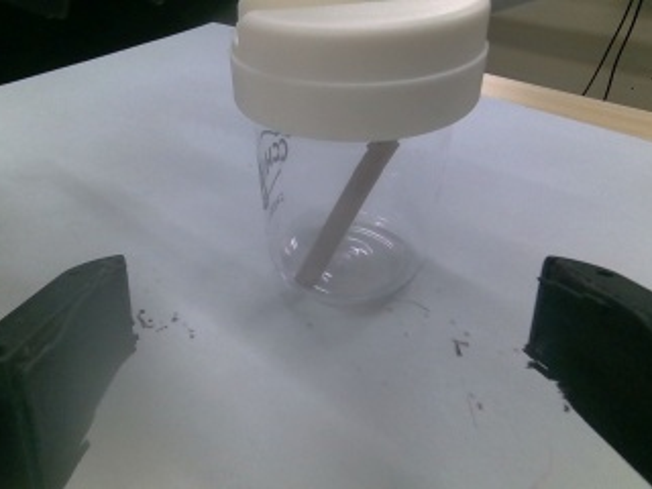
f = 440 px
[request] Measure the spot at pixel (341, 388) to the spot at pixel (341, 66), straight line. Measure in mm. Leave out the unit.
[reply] 109
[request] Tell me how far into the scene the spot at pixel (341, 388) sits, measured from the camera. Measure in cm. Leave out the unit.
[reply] 16.2
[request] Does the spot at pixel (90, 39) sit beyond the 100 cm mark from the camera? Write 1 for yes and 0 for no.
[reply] 0
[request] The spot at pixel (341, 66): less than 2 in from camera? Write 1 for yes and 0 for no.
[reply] 0
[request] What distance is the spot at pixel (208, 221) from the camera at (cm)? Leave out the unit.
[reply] 23.9
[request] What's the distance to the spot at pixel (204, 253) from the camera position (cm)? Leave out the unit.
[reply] 21.8
